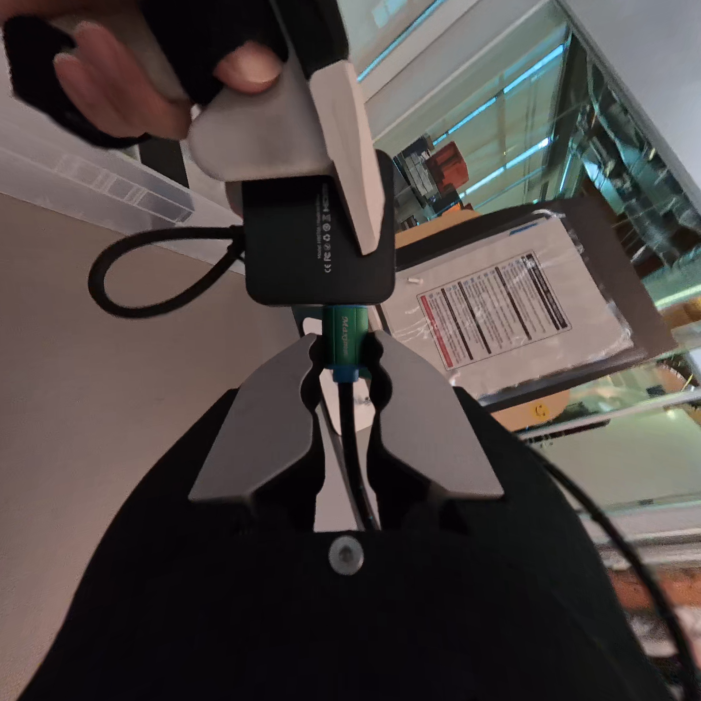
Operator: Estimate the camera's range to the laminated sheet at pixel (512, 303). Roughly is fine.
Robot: Close to 43 centimeters.
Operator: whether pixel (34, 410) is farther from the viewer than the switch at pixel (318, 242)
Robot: Yes
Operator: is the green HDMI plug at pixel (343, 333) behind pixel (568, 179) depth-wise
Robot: No
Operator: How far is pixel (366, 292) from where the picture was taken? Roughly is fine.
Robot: Maybe 12 centimeters.
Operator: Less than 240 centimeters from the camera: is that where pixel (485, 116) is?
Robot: No
